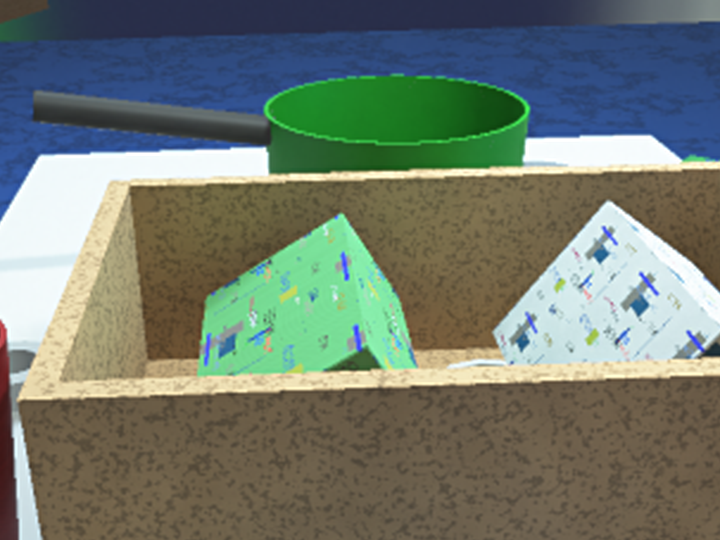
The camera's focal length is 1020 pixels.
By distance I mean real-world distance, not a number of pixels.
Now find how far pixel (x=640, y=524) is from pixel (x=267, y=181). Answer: Roughly 29.8 centimetres
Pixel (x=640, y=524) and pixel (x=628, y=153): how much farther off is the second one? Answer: Roughly 64.2 centimetres
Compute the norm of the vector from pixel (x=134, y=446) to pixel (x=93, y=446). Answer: Roughly 1.6 centimetres
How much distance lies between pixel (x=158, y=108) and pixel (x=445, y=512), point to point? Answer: Roughly 42.5 centimetres
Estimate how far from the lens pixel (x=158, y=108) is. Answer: Roughly 73.4 centimetres
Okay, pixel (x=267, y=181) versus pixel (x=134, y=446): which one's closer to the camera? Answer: Pixel (x=134, y=446)
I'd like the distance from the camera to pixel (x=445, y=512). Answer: Roughly 41.3 centimetres
